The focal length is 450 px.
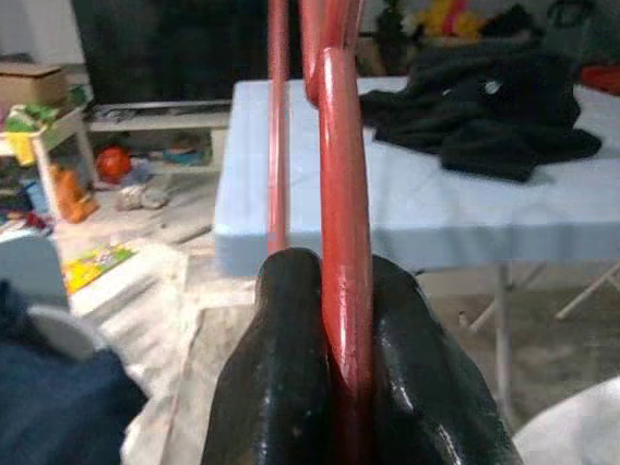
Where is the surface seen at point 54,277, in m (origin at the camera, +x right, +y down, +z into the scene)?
(-0.339, 0.060, 0.587)

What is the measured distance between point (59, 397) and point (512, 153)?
1.557 feet

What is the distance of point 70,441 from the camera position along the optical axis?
33.8cm

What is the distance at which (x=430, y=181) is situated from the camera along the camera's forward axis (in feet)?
1.430

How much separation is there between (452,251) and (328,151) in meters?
0.295

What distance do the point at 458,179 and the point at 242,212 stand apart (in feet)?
0.709

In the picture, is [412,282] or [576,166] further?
[576,166]

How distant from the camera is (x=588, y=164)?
49.1cm

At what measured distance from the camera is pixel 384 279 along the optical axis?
0.247 feet

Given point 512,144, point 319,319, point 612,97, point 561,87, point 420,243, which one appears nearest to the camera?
point 319,319

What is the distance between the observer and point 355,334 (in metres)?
0.066

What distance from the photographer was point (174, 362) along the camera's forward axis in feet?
3.872

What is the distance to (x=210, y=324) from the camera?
1.314 m

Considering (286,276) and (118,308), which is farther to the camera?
(118,308)

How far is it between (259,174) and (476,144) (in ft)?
0.745

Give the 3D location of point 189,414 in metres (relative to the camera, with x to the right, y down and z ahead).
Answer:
(-0.284, 0.429, 1.041)

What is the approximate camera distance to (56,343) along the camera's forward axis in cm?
48.7

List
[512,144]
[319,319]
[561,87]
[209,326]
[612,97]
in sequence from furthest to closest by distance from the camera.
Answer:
[209,326] > [612,97] > [561,87] > [512,144] > [319,319]

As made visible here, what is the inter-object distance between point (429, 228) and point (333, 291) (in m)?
0.294

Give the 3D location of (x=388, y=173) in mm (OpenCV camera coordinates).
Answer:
(80, -60, 456)

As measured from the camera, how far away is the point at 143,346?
4.061 ft

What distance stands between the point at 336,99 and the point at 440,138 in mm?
455

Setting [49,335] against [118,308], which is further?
[118,308]
